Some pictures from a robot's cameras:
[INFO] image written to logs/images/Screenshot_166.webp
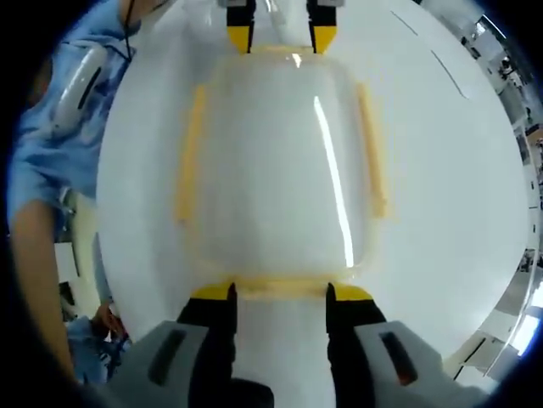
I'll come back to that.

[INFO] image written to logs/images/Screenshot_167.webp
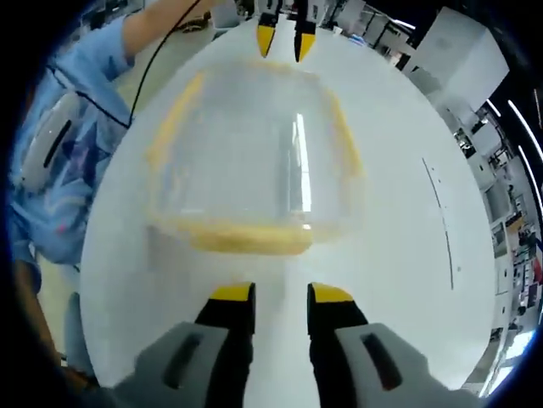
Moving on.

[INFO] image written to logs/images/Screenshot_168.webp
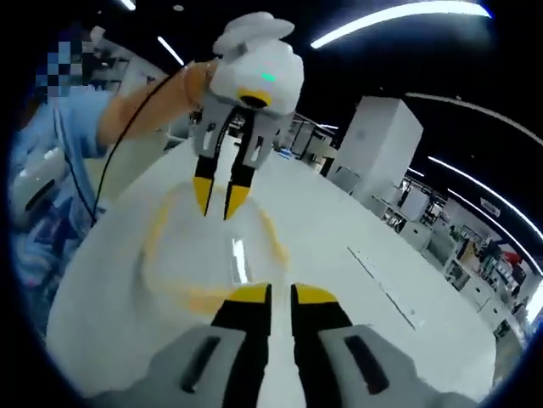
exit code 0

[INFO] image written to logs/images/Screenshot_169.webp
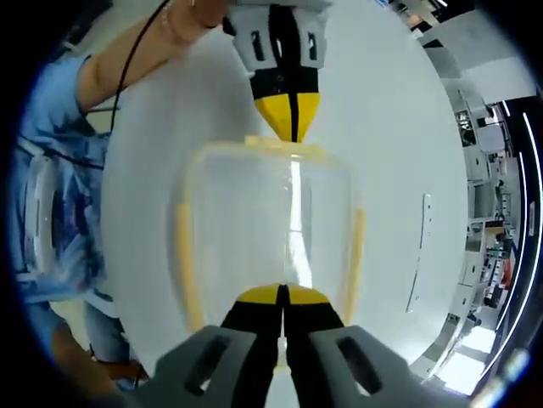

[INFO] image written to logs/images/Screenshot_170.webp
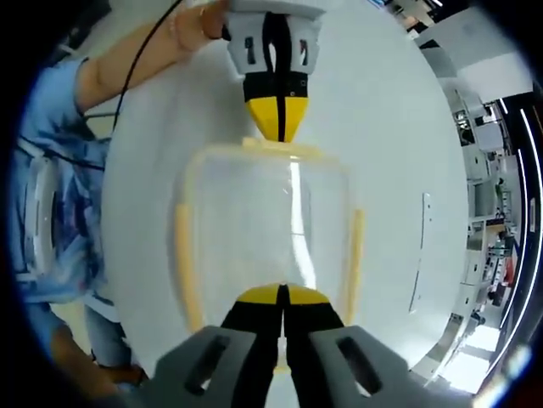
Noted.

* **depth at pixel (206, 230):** 18 centimetres
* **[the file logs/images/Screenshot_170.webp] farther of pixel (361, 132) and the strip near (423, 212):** the strip near (423, 212)
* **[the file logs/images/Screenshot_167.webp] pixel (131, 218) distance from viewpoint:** 14 centimetres
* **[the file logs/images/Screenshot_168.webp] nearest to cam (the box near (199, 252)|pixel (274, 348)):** pixel (274, 348)
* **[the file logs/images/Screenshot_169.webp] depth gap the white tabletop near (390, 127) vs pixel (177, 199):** 11 centimetres
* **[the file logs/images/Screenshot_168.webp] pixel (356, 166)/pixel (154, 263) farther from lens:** pixel (356, 166)
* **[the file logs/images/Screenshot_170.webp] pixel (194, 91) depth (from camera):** 17 centimetres
